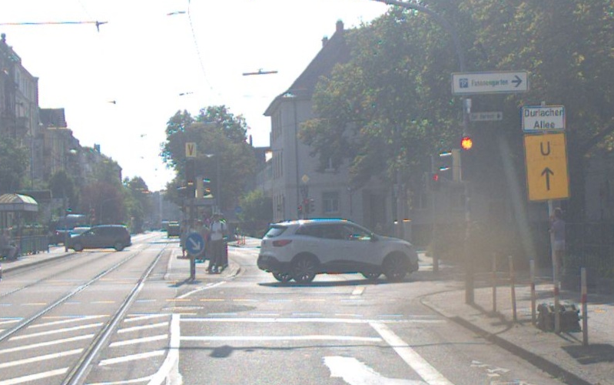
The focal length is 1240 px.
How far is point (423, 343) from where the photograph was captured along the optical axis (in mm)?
16635

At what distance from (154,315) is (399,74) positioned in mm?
27446

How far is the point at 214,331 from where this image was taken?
59.9 ft

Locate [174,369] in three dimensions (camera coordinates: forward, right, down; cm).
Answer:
(1355, -145, 184)

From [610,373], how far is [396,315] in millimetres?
9214

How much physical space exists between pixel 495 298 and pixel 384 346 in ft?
16.8

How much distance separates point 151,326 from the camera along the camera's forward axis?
61.8ft

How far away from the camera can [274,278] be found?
1331 inches

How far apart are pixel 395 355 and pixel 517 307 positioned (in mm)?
6890

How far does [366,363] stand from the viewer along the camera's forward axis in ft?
46.7

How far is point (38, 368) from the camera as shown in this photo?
13.5 meters

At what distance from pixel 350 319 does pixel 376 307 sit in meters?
2.91

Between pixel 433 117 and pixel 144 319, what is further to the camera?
pixel 433 117

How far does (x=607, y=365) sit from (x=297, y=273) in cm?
2006

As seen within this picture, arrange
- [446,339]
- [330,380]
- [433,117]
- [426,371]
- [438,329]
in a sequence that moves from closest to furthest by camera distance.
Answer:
[330,380] < [426,371] < [446,339] < [438,329] < [433,117]

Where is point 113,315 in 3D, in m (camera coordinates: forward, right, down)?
(21.69, -3.38, 2.04)

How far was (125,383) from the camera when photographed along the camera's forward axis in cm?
1231

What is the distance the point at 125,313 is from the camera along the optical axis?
22.3 metres

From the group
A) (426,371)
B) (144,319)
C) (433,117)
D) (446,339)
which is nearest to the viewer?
(426,371)

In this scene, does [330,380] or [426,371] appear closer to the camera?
[330,380]

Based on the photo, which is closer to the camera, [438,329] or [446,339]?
[446,339]

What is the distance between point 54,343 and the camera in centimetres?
1657

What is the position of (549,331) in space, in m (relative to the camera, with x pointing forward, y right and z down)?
(16.63, 3.26, 1.79)
